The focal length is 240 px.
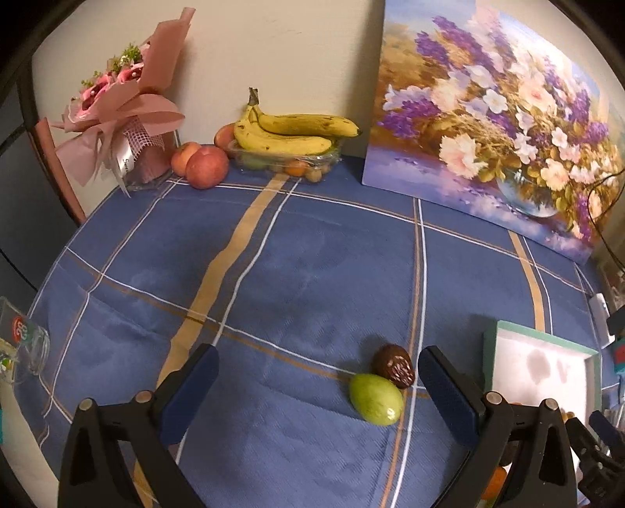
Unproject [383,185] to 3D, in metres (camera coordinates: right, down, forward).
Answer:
(0.110, -0.146, 0.362)

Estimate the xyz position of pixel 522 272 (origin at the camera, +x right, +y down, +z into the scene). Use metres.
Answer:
(0.327, -0.004, 0.274)

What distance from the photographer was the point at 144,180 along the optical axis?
0.35m

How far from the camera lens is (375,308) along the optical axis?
24.3cm

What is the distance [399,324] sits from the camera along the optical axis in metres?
0.23

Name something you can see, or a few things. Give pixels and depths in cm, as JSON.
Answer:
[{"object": "desk", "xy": [312, 254], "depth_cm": 28.1}]

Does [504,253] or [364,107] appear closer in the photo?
[504,253]

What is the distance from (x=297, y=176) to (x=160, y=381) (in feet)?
1.15

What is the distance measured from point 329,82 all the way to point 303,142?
13.9 cm

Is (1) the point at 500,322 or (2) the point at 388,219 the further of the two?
(2) the point at 388,219

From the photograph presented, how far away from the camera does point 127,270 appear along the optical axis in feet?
0.86

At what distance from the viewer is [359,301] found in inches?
9.74

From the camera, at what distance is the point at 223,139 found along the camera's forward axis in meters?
0.36

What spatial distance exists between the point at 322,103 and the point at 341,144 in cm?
9.9

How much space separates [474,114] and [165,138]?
524mm

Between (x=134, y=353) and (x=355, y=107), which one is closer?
(x=134, y=353)

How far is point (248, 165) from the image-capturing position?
0.37 metres

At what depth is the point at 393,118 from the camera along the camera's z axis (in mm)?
285
